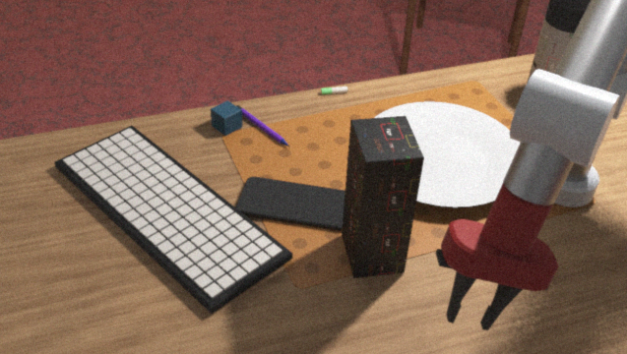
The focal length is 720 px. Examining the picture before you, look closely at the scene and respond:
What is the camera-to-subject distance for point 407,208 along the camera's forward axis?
2.698 feet

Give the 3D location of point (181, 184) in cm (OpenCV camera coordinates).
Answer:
(-18.2, 1.0, 99.1)

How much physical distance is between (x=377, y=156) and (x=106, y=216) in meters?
0.401

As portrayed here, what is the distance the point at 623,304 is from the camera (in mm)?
873

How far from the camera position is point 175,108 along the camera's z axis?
8.307 feet

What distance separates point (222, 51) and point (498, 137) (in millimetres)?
1900

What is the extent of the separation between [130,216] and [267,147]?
0.797ft

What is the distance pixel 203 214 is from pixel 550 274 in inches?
18.76

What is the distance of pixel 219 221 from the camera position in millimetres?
938

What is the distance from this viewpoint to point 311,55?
9.264ft

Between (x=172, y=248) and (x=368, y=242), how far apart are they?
0.247 metres

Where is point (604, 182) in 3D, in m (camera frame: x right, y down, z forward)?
(0.426, 0.008, 1.045)

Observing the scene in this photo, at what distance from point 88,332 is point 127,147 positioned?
1.042ft

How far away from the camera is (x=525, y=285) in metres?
0.626

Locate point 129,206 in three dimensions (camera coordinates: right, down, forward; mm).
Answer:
(-244, 40, 950)

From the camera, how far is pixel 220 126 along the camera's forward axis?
3.585 feet

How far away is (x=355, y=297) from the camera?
2.851ft

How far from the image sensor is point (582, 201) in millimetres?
990
